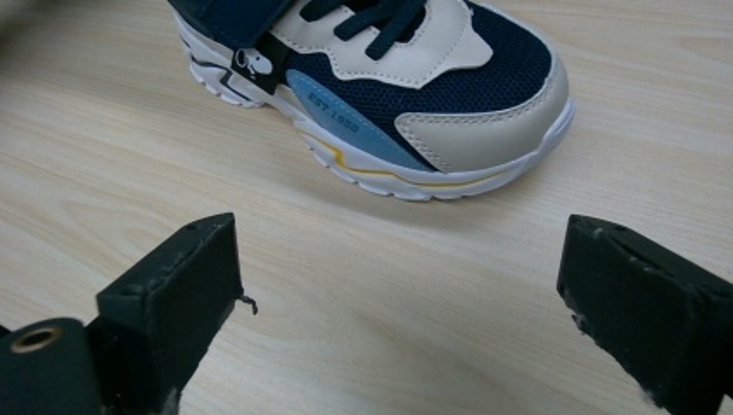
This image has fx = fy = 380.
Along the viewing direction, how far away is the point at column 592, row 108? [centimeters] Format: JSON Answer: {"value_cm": 18.2}
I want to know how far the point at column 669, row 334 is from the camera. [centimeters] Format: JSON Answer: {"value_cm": 6.5}
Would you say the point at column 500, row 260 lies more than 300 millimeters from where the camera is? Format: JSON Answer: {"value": false}
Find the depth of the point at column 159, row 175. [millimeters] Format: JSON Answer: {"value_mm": 210}
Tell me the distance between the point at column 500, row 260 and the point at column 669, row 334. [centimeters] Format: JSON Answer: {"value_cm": 9.5}
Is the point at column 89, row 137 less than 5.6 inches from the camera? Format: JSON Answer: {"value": false}
